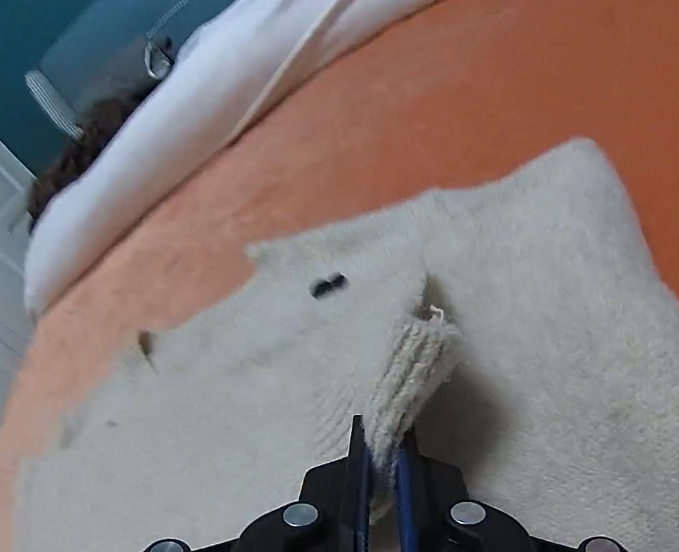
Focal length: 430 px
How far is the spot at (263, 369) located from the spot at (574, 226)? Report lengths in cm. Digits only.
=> 16.3
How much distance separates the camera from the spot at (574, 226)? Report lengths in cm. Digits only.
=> 16.2
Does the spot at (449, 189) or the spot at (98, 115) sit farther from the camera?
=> spot at (98, 115)
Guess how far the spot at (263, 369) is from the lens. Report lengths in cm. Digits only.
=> 21.8
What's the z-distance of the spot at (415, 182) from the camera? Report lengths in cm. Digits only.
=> 27.4
